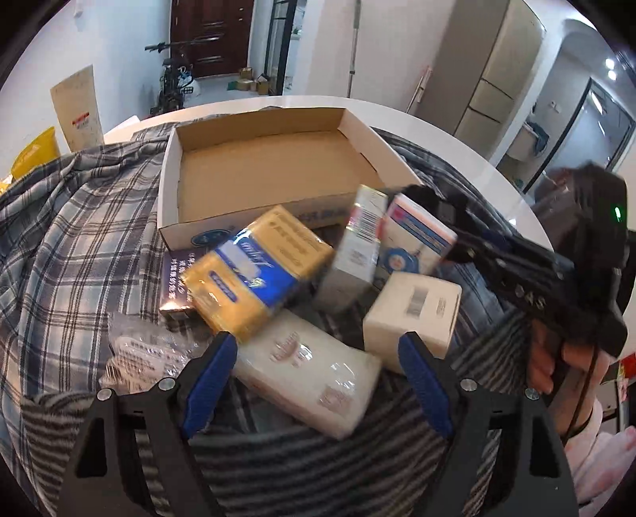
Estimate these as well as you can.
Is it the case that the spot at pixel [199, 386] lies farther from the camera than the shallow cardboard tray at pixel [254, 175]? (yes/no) no
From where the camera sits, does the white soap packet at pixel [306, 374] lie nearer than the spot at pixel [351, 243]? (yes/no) yes
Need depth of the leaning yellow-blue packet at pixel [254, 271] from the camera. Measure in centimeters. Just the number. 13.8
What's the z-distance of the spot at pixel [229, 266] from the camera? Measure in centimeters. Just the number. 13.6
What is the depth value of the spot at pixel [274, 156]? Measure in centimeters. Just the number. 26.9
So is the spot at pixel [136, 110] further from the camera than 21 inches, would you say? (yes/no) yes
